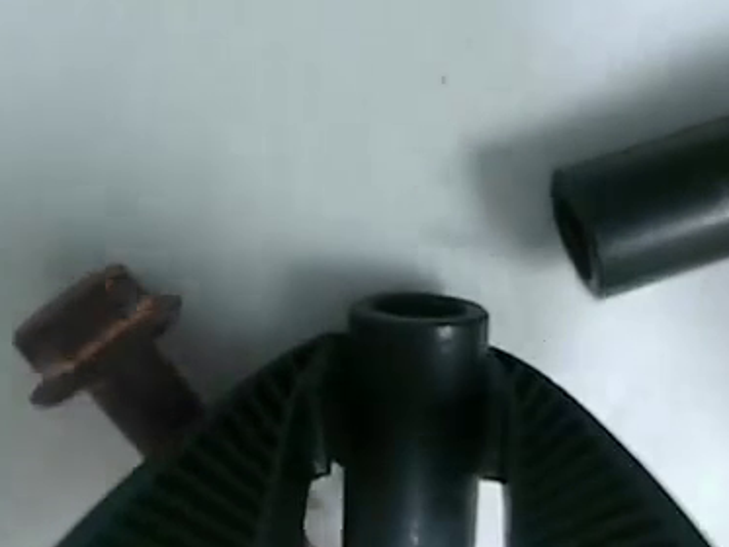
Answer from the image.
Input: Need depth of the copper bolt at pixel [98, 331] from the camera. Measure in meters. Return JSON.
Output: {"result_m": 0.128}
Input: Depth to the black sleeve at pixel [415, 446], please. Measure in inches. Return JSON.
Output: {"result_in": 5.0}
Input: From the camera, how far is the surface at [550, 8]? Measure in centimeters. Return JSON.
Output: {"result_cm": 13.5}
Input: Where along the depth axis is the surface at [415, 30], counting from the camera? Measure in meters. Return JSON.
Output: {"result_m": 0.135}
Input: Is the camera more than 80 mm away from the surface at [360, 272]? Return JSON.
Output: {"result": true}
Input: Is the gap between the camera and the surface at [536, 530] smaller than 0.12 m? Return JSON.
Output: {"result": true}
